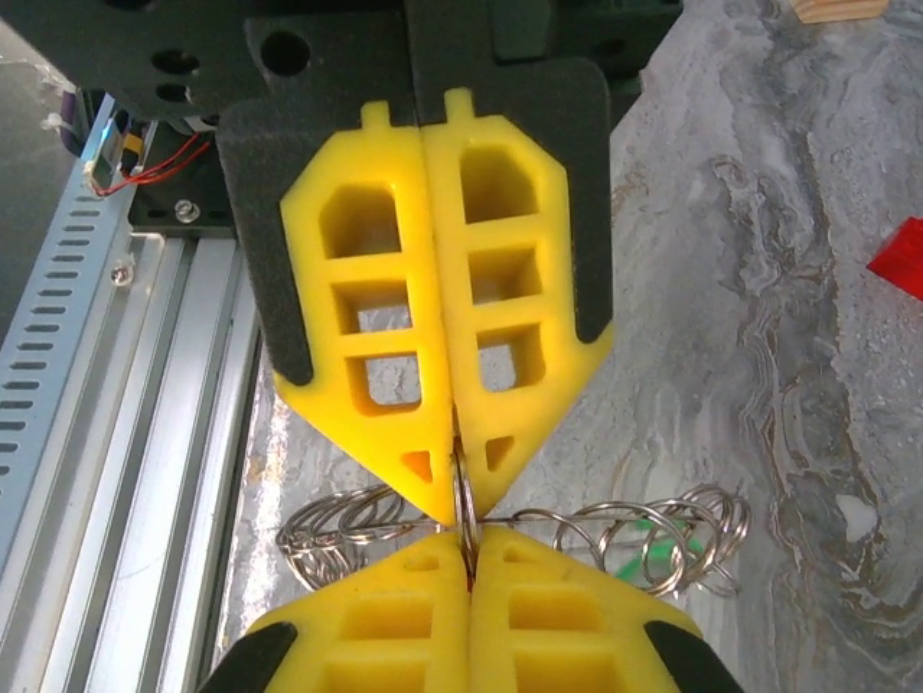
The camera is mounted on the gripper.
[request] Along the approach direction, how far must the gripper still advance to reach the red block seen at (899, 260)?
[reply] 23.0 centimetres
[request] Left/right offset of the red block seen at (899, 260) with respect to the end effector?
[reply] 24.2 centimetres right
